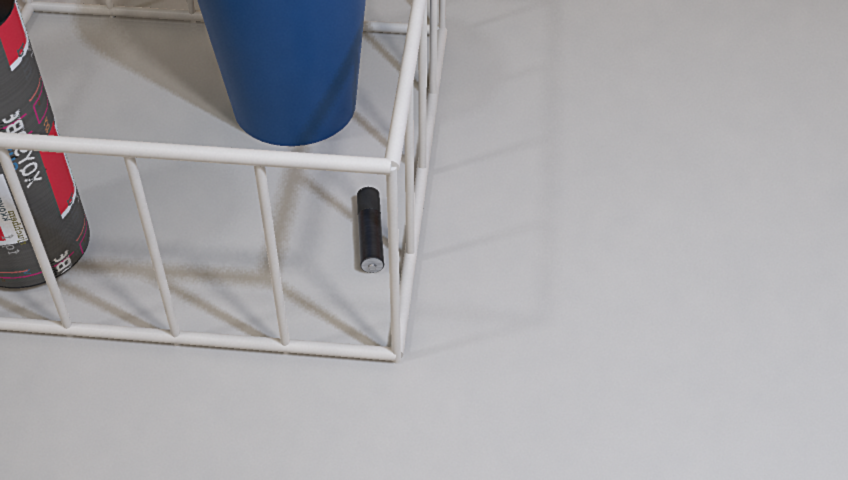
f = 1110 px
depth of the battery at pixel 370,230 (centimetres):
49.1
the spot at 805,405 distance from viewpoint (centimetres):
44.2
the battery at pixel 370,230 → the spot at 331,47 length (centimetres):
8.5
